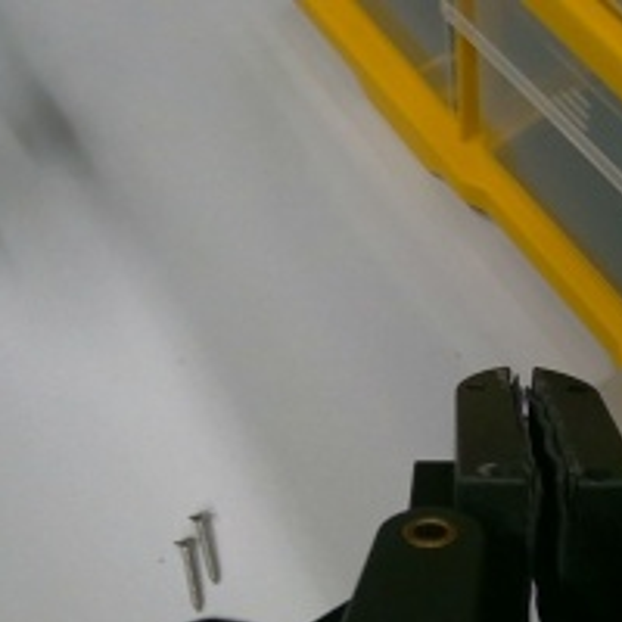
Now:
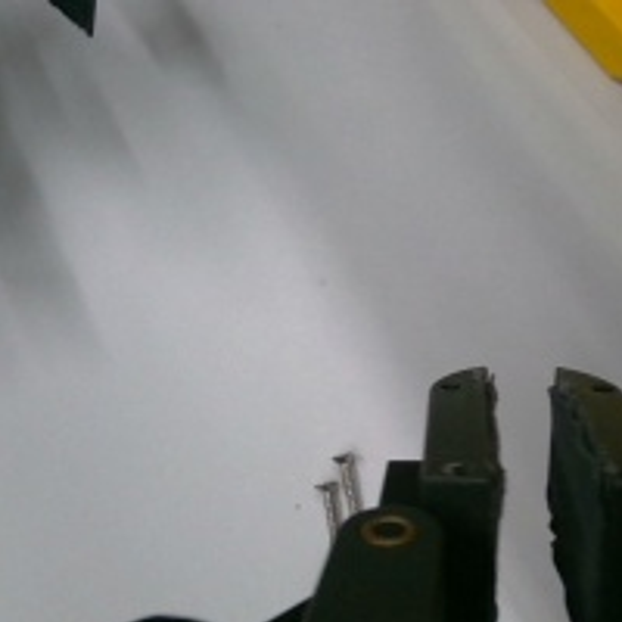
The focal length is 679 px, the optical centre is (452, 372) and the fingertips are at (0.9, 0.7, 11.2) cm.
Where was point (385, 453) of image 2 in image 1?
[238, 508]
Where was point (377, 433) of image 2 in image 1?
[231, 492]
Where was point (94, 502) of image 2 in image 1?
out of view
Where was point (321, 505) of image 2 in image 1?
[181, 558]
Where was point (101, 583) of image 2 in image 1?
out of view
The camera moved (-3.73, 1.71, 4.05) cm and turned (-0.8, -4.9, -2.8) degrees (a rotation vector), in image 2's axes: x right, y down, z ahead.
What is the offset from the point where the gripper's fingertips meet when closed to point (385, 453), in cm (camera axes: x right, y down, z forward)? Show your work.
Same point in image 1: (238, 508)
Lens distortion: small
Without the rotation = (238, 508) rotated by (0.8, 4.9, 2.8) degrees = (295, 486)
Parallax in x = 295 − 385 = -90 px
Pixels from centre = 295 − 452 = -157 px
Depth = (focal length × move right − pixels from centre × move ahead) / parallax = (679 × (-3.73) − (-157) × 4.05) / (-90) = (-2532.67 − (-635.85)) / (-90) = -1896.82 / (-90) = 21.1 cm
Right of the camera = (x − centre x) × depth / focal length = (385 − 452) × 21.1 / 679 = -2.1 cm
Down from the camera = (y − centre y) × depth / focal length = (453 − 372) × 21.1 / 679 = 2.5 cm
Offset = (right, down, depth) − fingertips = (-2.1, 2.5, 21.1) − (0.9, 0.7, 11.2) = (-3.0, 1.8, 9.9) cm
Between the fingers? no
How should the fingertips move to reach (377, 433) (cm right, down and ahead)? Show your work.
Same point in image 1: (231, 492)
Lens distortion: small
Without the rotation = (231, 492) rotated by (0.8, 4.9, 2.8) degrees = (289, 470)
Parallax in x = 289 − 377 = -88 px
Pixels from centre = 289 − 452 = -163 px
Depth = (focal length × move right − pixels from centre × move ahead) / parallax = (679 × (-3.73) − (-163) × 4.05) / (-88) = (-2532.67 − (-660.15)) / (-88) = -1872.52 / (-88) = 21.3 cm
Right of the camera = (x − centre x) × depth / focal length = (377 − 452) × 21.3 / 679 = -2.4 cm
Down from the camera = (y − centre y) × depth / focal length = (433 − 372) × 21.3 / 679 = 1.9 cm
Offset = (right, down, depth) − fingertips = (-2.4, 1.9, 21.3) − (0.9, 0.7, 11.2) = (-3.3, 1.2, 10.1) cm
Between the fingers? no
